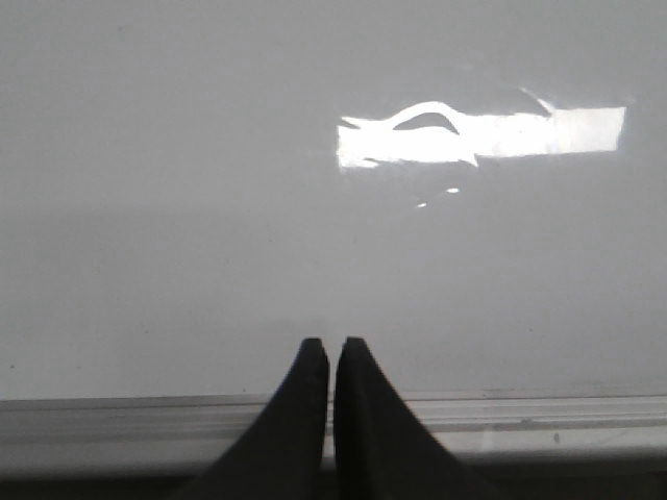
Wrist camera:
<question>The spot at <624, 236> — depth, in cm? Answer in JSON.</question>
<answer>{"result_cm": 16.4}</answer>
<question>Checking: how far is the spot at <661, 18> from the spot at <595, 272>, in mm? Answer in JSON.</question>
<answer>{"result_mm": 99}</answer>
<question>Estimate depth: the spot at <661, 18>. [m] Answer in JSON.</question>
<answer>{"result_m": 0.186}</answer>
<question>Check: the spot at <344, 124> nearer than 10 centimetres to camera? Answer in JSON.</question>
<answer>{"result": false}</answer>
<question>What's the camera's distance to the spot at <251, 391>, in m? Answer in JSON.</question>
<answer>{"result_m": 0.144}</answer>
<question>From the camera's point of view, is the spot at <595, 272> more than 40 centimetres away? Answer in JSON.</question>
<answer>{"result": false}</answer>
